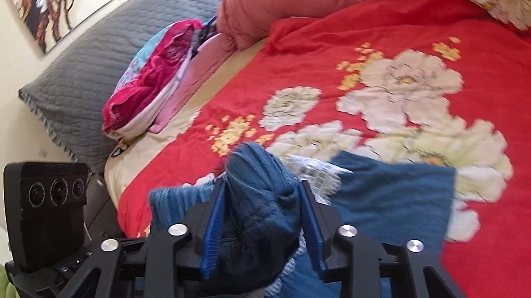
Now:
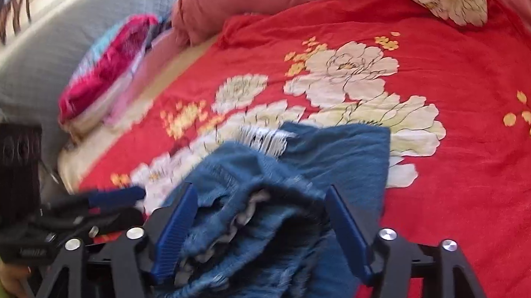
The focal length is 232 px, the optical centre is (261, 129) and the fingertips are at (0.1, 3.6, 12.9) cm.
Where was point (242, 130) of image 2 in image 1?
[291, 160]
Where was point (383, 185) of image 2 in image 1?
[442, 240]
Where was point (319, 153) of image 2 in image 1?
[375, 196]
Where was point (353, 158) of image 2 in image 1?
[413, 208]
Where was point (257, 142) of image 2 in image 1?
[308, 176]
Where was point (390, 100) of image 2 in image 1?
[455, 125]
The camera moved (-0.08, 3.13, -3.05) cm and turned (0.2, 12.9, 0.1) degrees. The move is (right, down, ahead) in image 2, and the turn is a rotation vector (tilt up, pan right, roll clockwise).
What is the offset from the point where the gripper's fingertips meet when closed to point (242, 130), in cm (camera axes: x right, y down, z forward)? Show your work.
Match in image 1: (291, 160)
Lens distortion: small
Without the rotation = (291, 160) rotated by (-0.2, -12.9, -0.1) degrees = (239, 161)
Shift in y = 161 - 130 = 31 px
Pixels from centre = 161 - 129 = 32 px
Depth = (focal length × move down - pixels from centre × move ahead) / shift = (232 × 3.13 - 32 × (-3.05)) / 31 = (726.16 - (-97.6)) / 31 = 823.76 / 31 = 26.6 cm
Right of the camera = (x - centre x) × depth / focal length = (242 - 261) × 26.6 / 232 = -2.2 cm
Down from the camera = (y - centre y) × depth / focal length = (130 - 129) × 26.6 / 232 = 0.1 cm
From the fingertips = (right, down, depth) - fingertips = (-2.2, 0.1, 26.6) - (0.1, 3.6, 12.9) = (-2.3, -3.5, 13.7) cm
Between the fingers? no
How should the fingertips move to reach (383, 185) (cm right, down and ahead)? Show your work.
Match in image 1: (442, 240)
Lens distortion: too large to triangulate
Depth ≈ 15.7 cm
Right of the camera ≈ 9.3 cm
Down from the camera ≈ 4.3 cm
From the fingertips = (right, down, depth) - fingertips = (9.3, 4.3, 15.7) - (0.1, 3.6, 12.9) = (9.2, 0.7, 2.8) cm
Between the fingers? no
